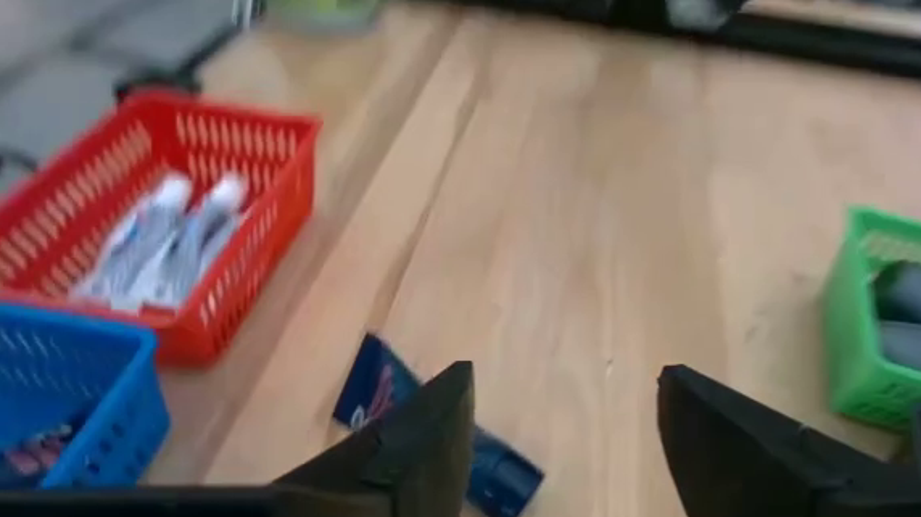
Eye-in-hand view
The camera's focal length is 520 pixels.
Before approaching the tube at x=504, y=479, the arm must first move 0.013 meters to the left and 0.085 meters down.
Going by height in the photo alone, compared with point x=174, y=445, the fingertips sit higher.
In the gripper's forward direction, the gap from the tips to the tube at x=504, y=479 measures 0.071 meters.
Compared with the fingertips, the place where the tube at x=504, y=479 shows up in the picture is lower.
